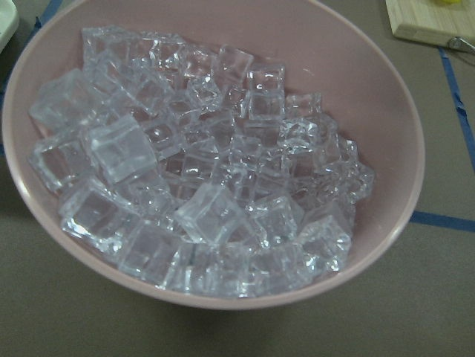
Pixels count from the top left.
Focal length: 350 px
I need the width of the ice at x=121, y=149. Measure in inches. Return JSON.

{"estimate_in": 1.0}

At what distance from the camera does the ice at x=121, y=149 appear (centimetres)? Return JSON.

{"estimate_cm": 16.6}

